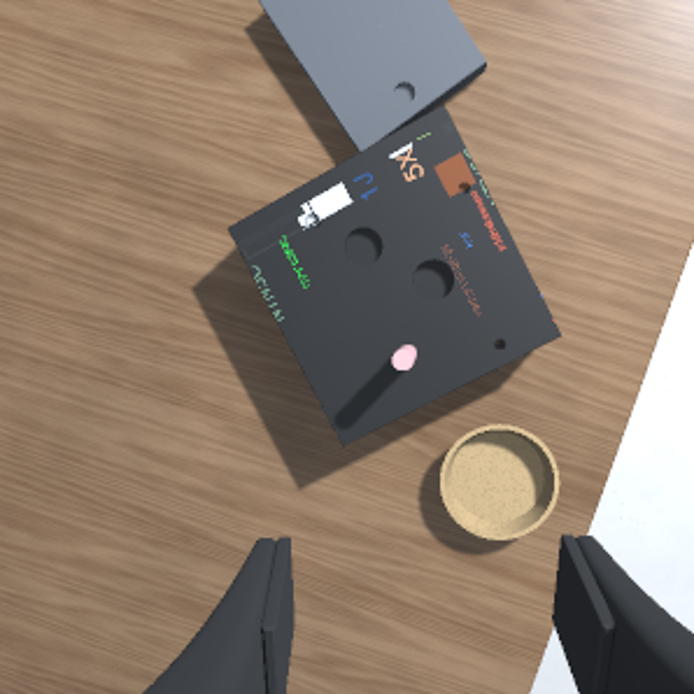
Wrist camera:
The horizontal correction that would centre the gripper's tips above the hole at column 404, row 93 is 16.3 centimeters.
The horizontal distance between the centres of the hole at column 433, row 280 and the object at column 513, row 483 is 11.8 centimeters.
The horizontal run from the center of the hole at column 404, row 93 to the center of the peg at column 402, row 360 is 14.0 centimeters.
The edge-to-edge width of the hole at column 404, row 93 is 1.2 centimeters.
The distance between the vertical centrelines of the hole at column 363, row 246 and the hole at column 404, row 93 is 8.6 centimeters.
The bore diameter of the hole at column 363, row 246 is 2.0 centimeters.
